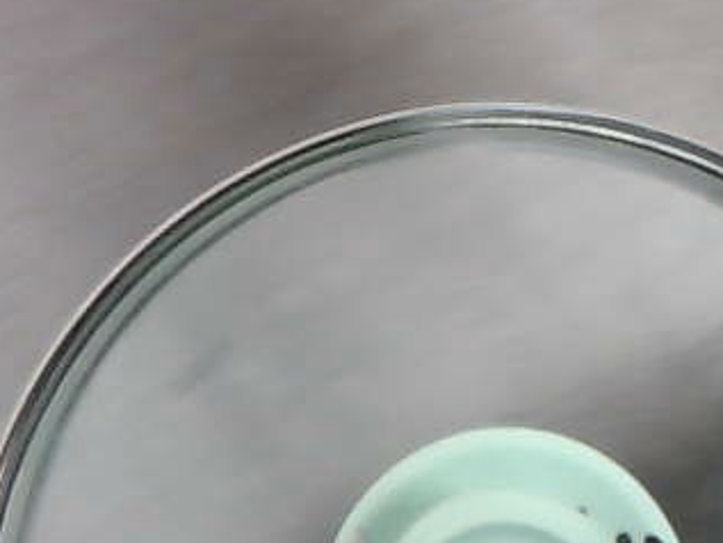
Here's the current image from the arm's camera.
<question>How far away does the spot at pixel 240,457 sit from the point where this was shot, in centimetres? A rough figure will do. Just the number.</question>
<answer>36</answer>
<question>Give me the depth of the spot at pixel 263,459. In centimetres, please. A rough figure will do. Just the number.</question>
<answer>36</answer>
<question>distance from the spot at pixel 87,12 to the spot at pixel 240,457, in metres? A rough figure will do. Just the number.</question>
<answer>0.19</answer>
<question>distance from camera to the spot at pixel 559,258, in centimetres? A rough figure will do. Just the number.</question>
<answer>37</answer>
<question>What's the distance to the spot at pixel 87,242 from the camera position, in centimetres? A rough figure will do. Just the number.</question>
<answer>40</answer>
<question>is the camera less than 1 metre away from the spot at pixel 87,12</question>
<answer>Yes.</answer>
